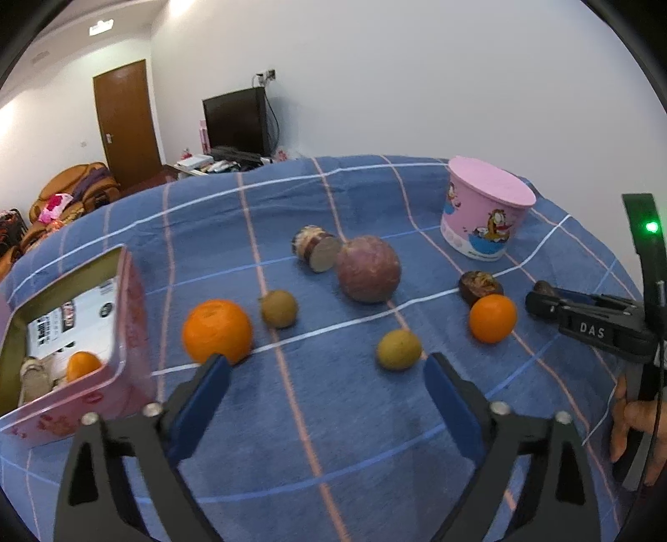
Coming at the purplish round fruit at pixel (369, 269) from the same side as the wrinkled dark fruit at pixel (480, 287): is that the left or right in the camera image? right
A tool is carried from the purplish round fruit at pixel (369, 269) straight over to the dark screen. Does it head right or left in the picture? left
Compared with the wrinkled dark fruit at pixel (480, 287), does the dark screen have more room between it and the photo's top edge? no
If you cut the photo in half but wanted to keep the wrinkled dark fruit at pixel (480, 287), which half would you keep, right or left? right
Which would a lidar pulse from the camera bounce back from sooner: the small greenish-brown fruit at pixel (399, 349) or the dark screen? the small greenish-brown fruit
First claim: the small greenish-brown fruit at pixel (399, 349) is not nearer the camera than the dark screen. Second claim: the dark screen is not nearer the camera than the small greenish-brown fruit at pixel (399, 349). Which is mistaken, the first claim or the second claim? the first claim
